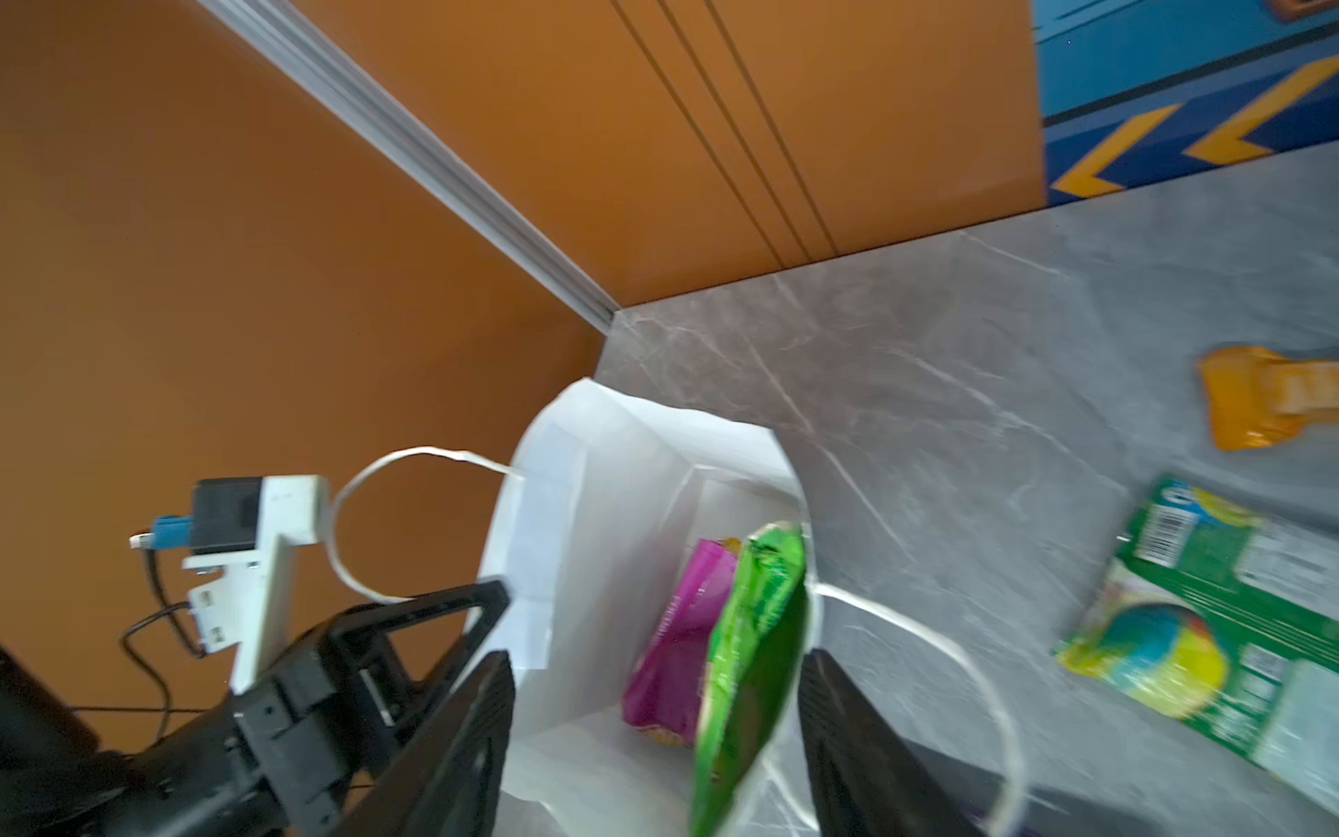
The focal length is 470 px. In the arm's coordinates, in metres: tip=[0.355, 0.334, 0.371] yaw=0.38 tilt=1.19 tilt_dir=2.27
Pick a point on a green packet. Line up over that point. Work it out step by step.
Green packet: pixel (1211, 629)
Going straight down, the gripper lands at: (971, 731)
Offset right in the image ≈ 0.136 m
Offset up in the image ≈ 0.039 m
Image right, in the arm's axes = (cos(yaw), sin(yaw)) = (cos(0.38), sin(0.38)) = (0.929, 0.371)
Image up, in the arm's axes = (-sin(yaw), cos(yaw)) = (-0.371, 0.929)
Move = offset right · image right + offset up · image up = 0.136 · (0.929, 0.371) + 0.039 · (-0.371, 0.929) = (0.112, 0.087) m
Target = tip + move = (0.355, 0.334) + (0.112, 0.087) = (0.467, 0.421) m
Length of the move = √(0.112² + 0.087²) = 0.142 m
Lined up before moving (within 0.02 m)? 0.142 ≥ 0.02, so no
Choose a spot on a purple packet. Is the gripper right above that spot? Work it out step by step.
Purple packet: pixel (662, 699)
Going straight down, the gripper lands at: (971, 731)
Offset right in the image ≈ -0.175 m
Offset up in the image ≈ 0.022 m
Image right, in the arm's axes = (cos(yaw), sin(yaw)) = (cos(0.38), sin(0.38)) = (0.929, 0.371)
Image up, in the arm's axes = (-sin(yaw), cos(yaw)) = (-0.371, 0.929)
Move = offset right · image right + offset up · image up = -0.175 · (0.929, 0.371) + 0.022 · (-0.371, 0.929) = (-0.171, -0.044) m
Target = tip + move = (0.355, 0.334) + (-0.171, -0.044) = (0.184, 0.290) m
Length of the move = √((-0.171)² + (-0.044)²) = 0.177 m
Lined up (within 0.02 m)? 0.177 ≥ 0.02, so no
